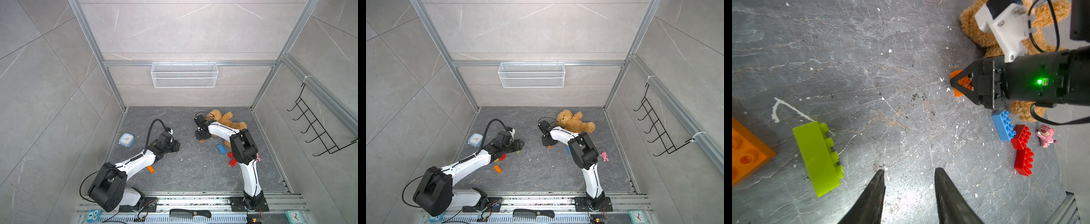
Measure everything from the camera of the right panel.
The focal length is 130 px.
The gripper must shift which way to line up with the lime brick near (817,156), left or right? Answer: I'd say left.
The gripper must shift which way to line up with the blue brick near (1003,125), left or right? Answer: I'd say right.
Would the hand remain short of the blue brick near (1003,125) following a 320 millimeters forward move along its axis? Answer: No
